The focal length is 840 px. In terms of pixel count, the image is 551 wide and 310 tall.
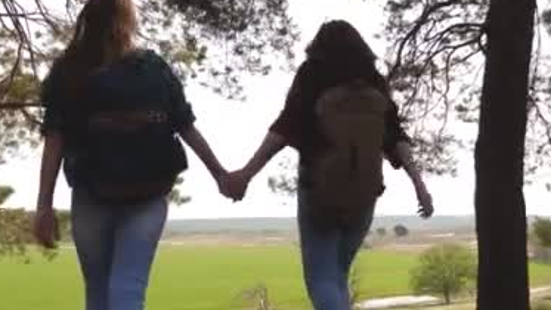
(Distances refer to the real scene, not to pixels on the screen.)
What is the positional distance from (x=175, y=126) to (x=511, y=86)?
3.92 m

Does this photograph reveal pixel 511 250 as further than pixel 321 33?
Yes

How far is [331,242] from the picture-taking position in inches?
134

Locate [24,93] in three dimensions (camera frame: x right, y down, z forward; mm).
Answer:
(-2965, -724, 9833)

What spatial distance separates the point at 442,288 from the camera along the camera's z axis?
68.4 metres

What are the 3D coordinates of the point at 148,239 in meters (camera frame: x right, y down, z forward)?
(-0.44, 0.30, 2.91)

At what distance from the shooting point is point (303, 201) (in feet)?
11.1

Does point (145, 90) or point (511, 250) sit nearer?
point (145, 90)

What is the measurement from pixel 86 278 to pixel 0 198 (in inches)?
349

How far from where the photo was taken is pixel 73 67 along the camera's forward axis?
9.72ft

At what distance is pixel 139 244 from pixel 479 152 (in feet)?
13.4

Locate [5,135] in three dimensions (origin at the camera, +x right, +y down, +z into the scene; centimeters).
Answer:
(-337, -25, 1037)

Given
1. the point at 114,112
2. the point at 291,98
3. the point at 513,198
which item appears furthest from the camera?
the point at 513,198

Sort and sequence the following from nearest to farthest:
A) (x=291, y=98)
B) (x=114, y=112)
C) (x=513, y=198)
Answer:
(x=114, y=112), (x=291, y=98), (x=513, y=198)

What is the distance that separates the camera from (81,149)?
291 centimetres

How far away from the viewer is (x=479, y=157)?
6.42 metres

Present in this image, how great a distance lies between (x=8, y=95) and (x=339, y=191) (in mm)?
7445

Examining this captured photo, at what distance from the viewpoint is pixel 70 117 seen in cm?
292

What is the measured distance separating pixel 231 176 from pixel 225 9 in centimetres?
371

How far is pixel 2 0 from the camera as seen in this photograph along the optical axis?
889 centimetres

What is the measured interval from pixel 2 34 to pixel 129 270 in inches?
287

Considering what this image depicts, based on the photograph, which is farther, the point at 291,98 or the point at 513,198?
the point at 513,198

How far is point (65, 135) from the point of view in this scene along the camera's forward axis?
2936 mm
